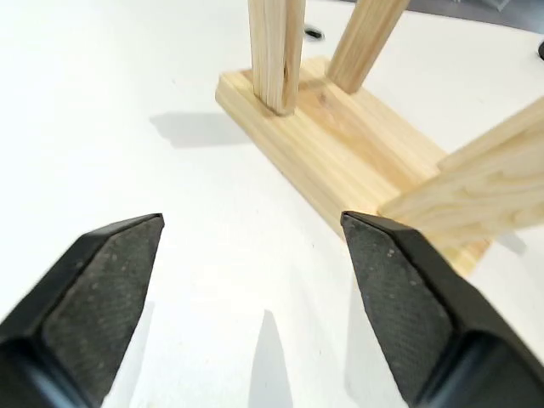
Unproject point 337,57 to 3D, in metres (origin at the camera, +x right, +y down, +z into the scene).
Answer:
(0.072, -0.161, 0.267)

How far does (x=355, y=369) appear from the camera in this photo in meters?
0.146

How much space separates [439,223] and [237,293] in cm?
13.4

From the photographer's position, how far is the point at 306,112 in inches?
9.36

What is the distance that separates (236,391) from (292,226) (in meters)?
0.106

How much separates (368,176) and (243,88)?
13.4 centimetres

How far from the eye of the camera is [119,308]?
0.070 meters

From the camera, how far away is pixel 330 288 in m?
0.170

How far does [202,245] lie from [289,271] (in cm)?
5.9

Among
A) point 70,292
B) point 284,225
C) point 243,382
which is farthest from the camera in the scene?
point 284,225

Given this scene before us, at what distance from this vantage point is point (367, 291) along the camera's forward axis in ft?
0.267

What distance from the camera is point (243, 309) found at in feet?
0.495

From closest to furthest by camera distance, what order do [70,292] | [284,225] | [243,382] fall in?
[70,292] < [243,382] < [284,225]

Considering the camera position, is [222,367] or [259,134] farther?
[259,134]

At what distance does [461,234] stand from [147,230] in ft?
0.566

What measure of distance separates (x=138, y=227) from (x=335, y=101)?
0.791 ft

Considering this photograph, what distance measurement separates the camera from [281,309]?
0.156 m

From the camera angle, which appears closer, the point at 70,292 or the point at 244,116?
the point at 70,292

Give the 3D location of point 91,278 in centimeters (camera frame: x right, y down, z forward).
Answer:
(-4.1, 1.5, 6.0)

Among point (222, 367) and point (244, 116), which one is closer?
point (222, 367)

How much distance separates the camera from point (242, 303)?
0.501 ft

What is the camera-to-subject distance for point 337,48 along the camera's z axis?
0.264m

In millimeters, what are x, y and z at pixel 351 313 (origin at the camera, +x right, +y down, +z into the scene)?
(53, 64, 164)
